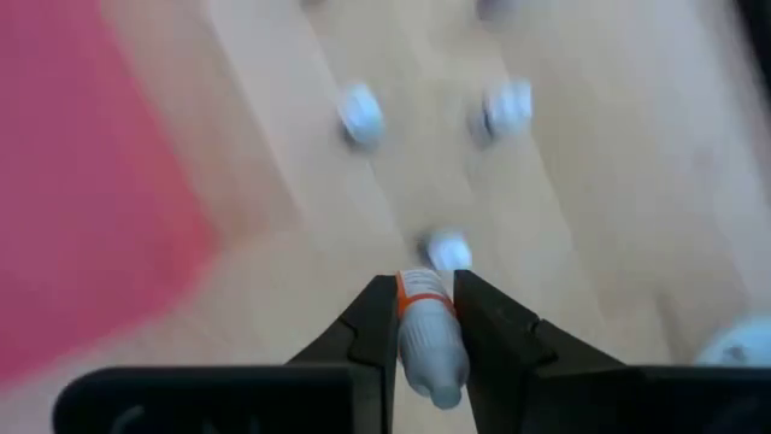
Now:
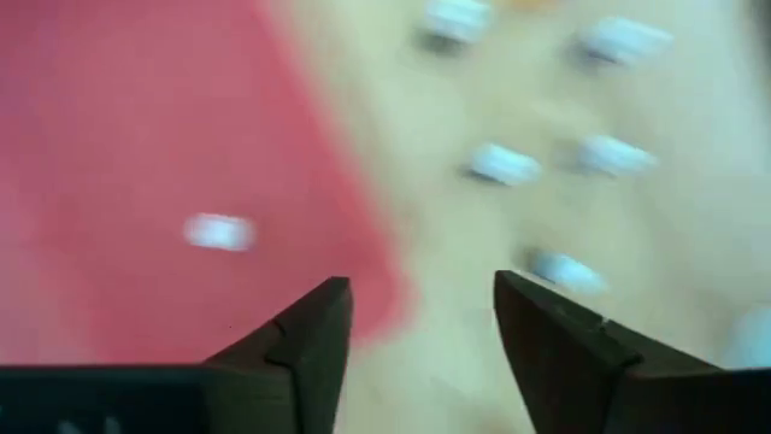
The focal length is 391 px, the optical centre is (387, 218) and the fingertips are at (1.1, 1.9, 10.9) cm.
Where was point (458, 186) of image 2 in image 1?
[331, 154]
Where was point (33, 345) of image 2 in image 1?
out of view
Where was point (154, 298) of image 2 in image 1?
out of view
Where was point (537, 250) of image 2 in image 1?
[429, 237]
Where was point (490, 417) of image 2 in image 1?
out of view
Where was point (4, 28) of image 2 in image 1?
out of view
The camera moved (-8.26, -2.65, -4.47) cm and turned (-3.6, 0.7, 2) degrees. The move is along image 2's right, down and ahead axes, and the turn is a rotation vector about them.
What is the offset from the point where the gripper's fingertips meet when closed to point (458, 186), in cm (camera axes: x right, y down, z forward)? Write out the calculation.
Match in image 1: (331, 154)
Lens distortion: small
Corrected for the turn = (331, 154) rotated by (3.6, -0.7, -2) degrees = (323, 130)
Shift in x = 323 - 458 = -135 px
Pixels from centre = 323 - 387 = -64 px
Depth = (focal length * move right - pixels from centre * move ahead) / shift = (391 * (-8.26) - (-64) * (-4.47)) / (-135) = (-3229.66 - 286.08) / (-135) = -3515.74 / (-135) = 26.0 cm
Right of the camera = (x - centre x) * depth / focal length = (458 - 387) * 26.0 / 391 = 4.7 cm
Down from the camera = (y - centre y) * depth / focal length = (186 - 218) * 26.0 / 391 = -2.1 cm
From the fingertips = (right, down, depth) - fingertips = (4.7, -2.1, 26.0) - (1.1, 1.9, 10.9) = (3.6, -4.0, 15.1) cm
Between the fingers? no
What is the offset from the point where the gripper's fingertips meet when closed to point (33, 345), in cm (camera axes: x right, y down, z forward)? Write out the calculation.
Match in image 1: out of view, so can't triangulate
Estimated depth: about 21.8 cm
Right of the camera: about -20.0 cm
Down from the camera: about 7.2 cm
From the fingertips = (right, down, depth) - fingertips = (-20.0, 7.2, 21.8) - (1.1, 1.9, 10.9) = (-21.1, 5.3, 10.9) cm
Between the fingers? no
